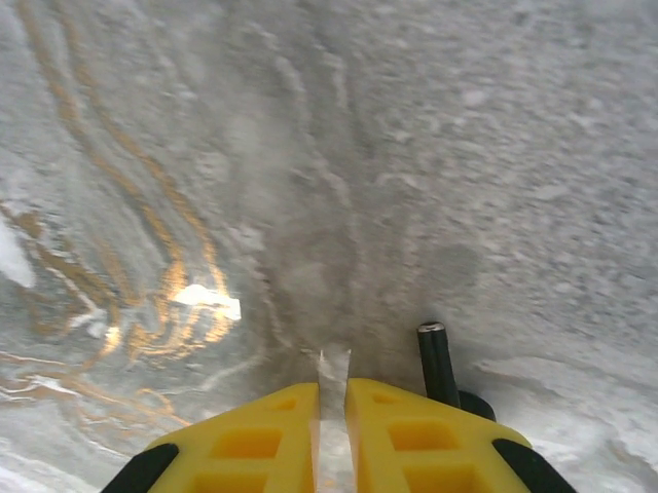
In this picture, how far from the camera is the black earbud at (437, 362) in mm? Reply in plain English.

The scene depth at the black earbud at (437, 362) is 83 mm.

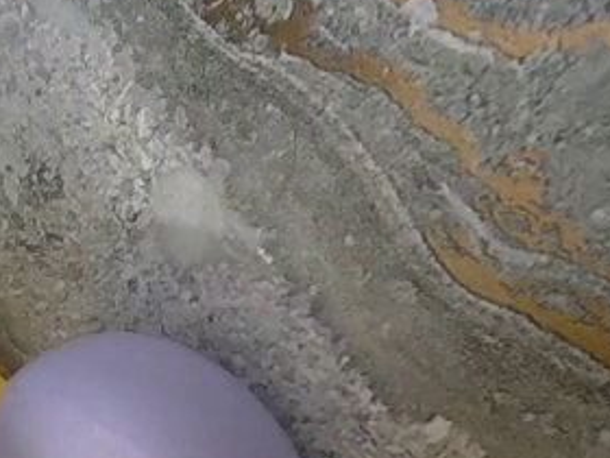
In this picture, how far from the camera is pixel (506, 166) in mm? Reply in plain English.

The scene depth at pixel (506, 166) is 79 mm.

